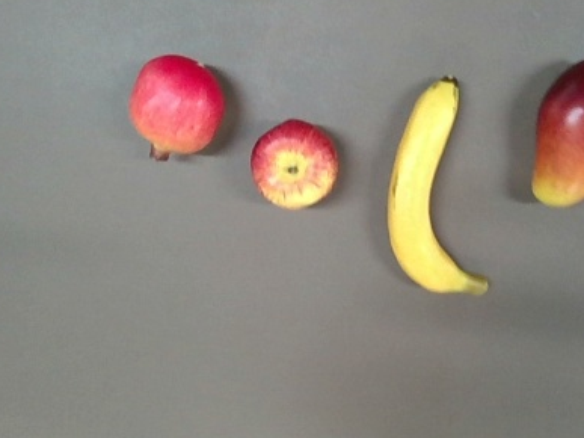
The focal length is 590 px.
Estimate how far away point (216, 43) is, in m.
0.514
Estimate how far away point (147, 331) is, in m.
0.578
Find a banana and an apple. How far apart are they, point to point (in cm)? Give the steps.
Banana: pixel (427, 265), depth ≈ 51.1 cm
Apple: pixel (293, 162), depth ≈ 47.0 cm
Offset across the image ≈ 14.1 cm
Depth offset = 51.1 - 47.0 = 4.1 cm
Total distance = sqrt(offset across the image^2 + depth offset^2) = sqrt(14.1^2 + 4.1^2) = 14.7 cm
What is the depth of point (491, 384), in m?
0.567
